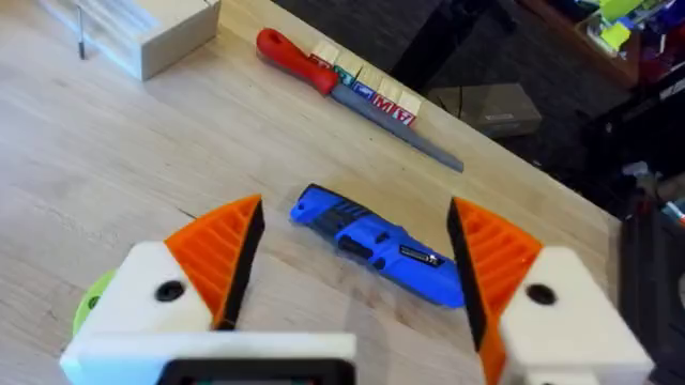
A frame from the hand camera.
**Question:** Could you figure out which of the spot at pixel (0, 79) and the spot at pixel (610, 93) is farther away? Return JSON.
**Answer:** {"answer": "spot at pixel (610, 93)"}

**Question:** Find the distance between the blue screwdriver at (380, 248) and the camera. [mm] Return JSON.
**Answer:** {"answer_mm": 373}

**Question:** At what distance from the camera does the spot at pixel (105, 57) appear? [mm] Return JSON.
**Answer:** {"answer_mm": 389}

**Question:** Tell me how far it is between the spot at pixel (247, 164) and the blue screwdriver at (380, 248). [mm] Return JSON.
**Answer:** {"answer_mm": 158}

**Question:** Distance, the spot at pixel (0, 79) to the spot at pixel (591, 52)? [mm] Return JSON.
**Answer:** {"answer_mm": 1322}

**Question:** depth of the spot at pixel (247, 164)
[mm] Return JSON.
**Answer:** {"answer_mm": 399}

**Question:** What distance separates the spot at pixel (554, 193) from the camera? [mm] Return JSON.
**Answer:** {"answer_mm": 581}

**Question:** what is distance between the spot at pixel (105, 57) and the spot at pixel (554, 193)
[mm] Return JSON.
**Answer:** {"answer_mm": 598}

